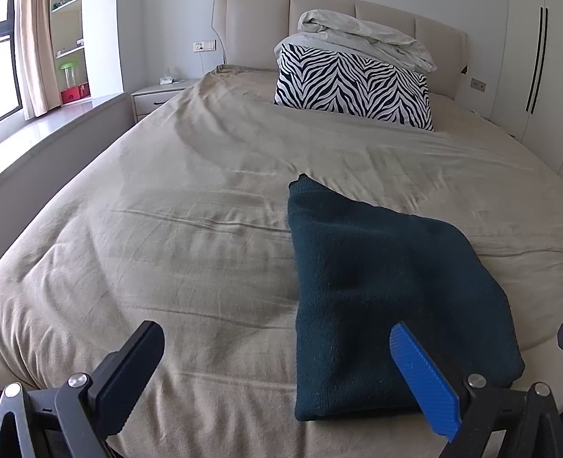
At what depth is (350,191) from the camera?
46.3cm

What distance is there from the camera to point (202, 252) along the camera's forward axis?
315mm

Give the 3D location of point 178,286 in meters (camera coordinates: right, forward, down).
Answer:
(-0.110, 0.275, 0.060)

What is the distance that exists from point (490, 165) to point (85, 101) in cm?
233.5

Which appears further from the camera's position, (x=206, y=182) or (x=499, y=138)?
(x=499, y=138)

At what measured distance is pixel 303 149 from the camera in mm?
578

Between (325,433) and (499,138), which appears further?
(499,138)

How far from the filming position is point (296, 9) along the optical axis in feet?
4.62

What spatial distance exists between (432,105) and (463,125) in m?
0.30

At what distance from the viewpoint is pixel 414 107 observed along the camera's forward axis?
0.86 m

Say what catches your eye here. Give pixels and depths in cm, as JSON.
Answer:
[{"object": "rumpled white duvet", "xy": [365, 38], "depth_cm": 92.1}, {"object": "dark teal knitted garment", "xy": [383, 289], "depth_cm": 24.9}, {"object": "zebra-striped pillow", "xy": [353, 86], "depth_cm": 86.5}, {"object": "nightstand", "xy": [161, 95], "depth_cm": 154.2}, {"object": "bed", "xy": [194, 217], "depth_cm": 36.5}]

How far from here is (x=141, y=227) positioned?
0.34m

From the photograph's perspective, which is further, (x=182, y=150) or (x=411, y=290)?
(x=182, y=150)

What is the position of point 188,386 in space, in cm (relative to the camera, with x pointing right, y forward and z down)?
(-7.8, 19.6, 13.2)

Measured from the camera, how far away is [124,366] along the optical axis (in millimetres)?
73

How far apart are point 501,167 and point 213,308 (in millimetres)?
918

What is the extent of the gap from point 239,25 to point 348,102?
4.021 feet

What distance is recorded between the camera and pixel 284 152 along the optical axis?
0.56 m
